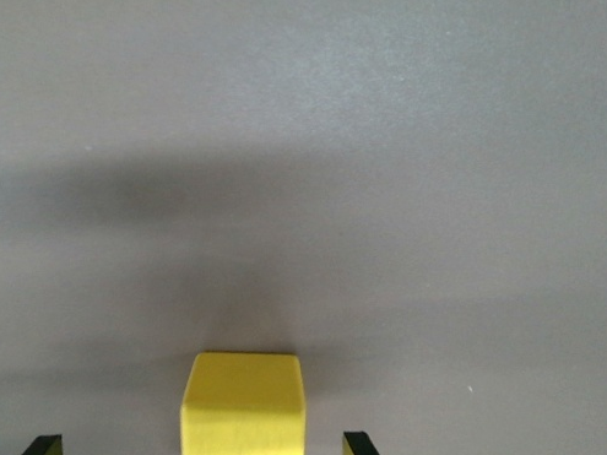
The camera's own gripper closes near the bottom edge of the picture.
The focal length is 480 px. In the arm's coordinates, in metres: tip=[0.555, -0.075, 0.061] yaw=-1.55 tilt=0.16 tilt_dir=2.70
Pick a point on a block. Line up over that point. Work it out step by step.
Block: at (244, 431)
Going straight down, the gripper lands at: (213, 391)
Offset right in the picture ~ 0.013 m
Offset up in the picture ~ -0.011 m
Picture right, in the arm's axes = (cos(yaw), sin(yaw)) = (cos(-1.55), sin(-1.55)) = (0.021, -1.000)
Picture up, in the arm's axes = (-sin(yaw), cos(yaw)) = (1.000, 0.021)
Move = offset right * picture right + offset up * picture up = 0.013 * (0.021, -1.000) + (-0.011) * (1.000, 0.021) = (-0.011, -0.013) m
New position = tip + move = (0.555, -0.075) + (-0.011, -0.013) = (0.544, -0.088) m
Distance to move = sqrt((-0.011)**2 + (-0.013)**2) = 0.017 m
Lined up before moving (within 0.02 m)? 0.017 < 0.02, so yes
